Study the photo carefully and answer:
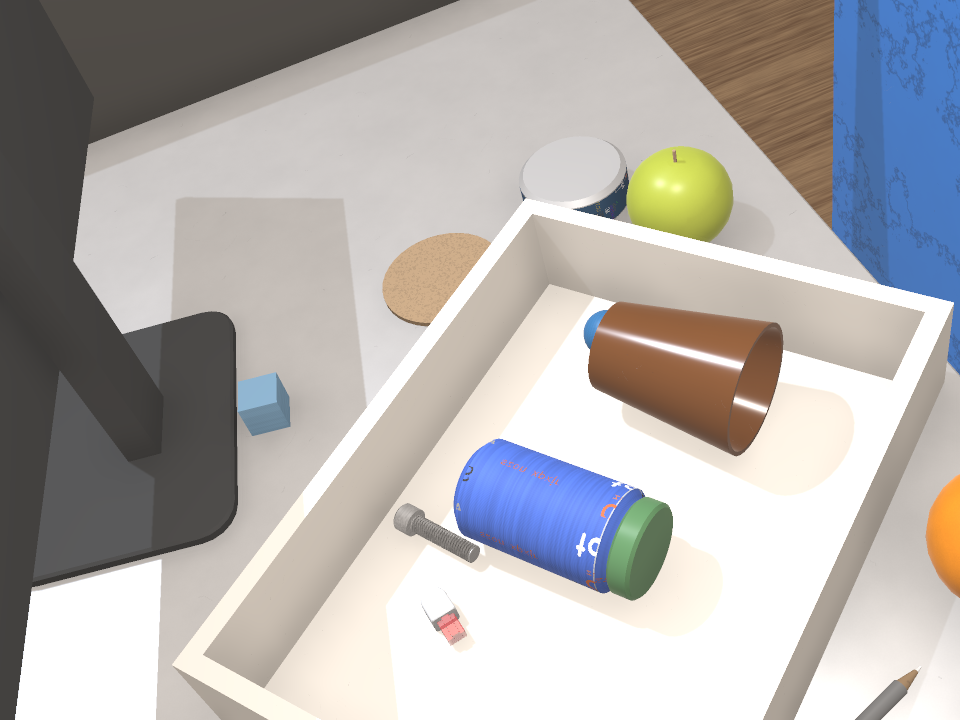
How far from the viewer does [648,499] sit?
677 millimetres

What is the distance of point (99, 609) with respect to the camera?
78.1 centimetres

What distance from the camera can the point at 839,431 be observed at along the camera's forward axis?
743 millimetres

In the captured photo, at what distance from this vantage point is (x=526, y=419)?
2.637 feet

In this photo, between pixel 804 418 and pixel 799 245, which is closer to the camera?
pixel 804 418

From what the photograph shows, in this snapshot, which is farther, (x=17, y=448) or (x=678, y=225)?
(x=678, y=225)

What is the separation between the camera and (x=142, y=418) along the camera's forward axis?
2.717 ft

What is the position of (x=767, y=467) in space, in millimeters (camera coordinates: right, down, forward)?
(181, 68, 737)

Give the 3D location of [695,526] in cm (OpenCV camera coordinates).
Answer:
(13.2, 10.2, 72.1)

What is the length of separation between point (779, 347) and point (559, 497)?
182mm

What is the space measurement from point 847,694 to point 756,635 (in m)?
0.058

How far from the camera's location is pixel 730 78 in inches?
84.47

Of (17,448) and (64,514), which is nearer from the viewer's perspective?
(17,448)

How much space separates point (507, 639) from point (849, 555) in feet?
0.668

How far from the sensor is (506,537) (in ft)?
2.275

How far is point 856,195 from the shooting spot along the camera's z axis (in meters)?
1.502

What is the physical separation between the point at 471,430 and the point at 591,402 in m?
0.085
